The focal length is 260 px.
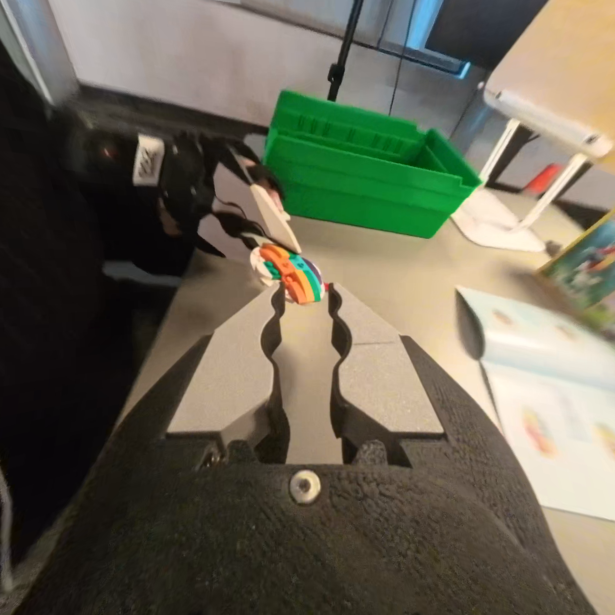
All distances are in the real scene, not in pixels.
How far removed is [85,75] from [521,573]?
11.176 ft

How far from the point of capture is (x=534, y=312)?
0.34m

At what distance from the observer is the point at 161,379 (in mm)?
78

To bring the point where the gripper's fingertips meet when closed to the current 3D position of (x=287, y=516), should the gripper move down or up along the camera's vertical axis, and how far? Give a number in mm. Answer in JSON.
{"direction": "down", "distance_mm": 51}

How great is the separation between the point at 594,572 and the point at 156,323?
469 millimetres

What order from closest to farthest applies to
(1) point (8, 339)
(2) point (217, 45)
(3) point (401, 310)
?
(1) point (8, 339)
(3) point (401, 310)
(2) point (217, 45)

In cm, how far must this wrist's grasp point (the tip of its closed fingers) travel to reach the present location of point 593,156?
46.5

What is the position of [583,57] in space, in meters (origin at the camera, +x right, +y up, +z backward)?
(0.394, 0.356, -0.368)

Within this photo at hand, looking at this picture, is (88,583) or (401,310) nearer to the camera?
(88,583)

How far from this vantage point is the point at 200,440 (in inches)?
2.45

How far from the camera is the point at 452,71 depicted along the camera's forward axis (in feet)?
6.95

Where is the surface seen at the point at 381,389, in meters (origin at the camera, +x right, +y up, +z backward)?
(0.021, -0.024, -0.074)

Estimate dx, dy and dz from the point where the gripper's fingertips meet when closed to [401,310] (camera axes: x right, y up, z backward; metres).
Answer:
(0.112, -0.017, -0.155)

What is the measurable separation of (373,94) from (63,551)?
293.7cm

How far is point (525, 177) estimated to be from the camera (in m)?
2.55

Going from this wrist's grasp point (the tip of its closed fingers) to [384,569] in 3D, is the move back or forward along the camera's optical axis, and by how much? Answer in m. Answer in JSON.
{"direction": "back", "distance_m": 0.113}

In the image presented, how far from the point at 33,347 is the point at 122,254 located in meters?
0.20

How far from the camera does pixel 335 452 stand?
0.649 feet

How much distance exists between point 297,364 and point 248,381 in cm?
16.4

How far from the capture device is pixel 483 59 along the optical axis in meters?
1.02

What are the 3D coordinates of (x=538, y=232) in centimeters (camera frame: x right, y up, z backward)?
(47.2, 15.4, -52.8)

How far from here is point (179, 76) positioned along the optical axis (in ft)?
6.97

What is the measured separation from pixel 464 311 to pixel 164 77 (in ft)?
9.74

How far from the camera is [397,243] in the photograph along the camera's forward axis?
1.302 feet

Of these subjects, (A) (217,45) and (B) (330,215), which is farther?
(A) (217,45)

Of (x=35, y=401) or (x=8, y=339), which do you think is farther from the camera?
(x=35, y=401)

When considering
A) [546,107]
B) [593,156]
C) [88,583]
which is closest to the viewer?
[88,583]
